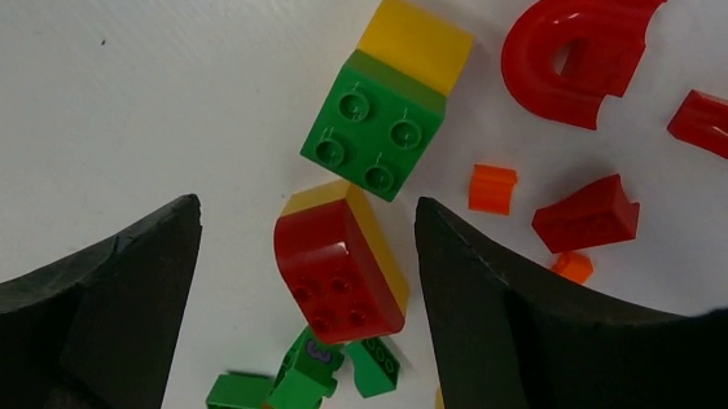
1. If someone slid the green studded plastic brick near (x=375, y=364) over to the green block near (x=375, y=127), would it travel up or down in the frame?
up
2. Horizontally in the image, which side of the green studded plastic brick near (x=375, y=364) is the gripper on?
left
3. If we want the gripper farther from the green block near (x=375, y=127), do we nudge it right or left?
left
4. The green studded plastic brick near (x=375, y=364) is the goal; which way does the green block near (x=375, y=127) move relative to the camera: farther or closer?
farther
